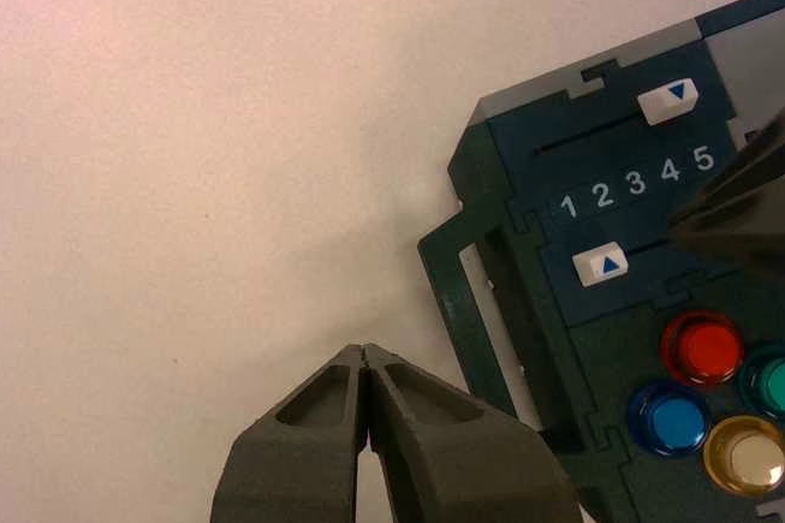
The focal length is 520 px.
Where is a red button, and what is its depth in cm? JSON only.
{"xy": [700, 345], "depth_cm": 21.1}
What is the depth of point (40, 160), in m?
0.346
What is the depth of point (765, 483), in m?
0.206
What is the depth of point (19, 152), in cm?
34.8
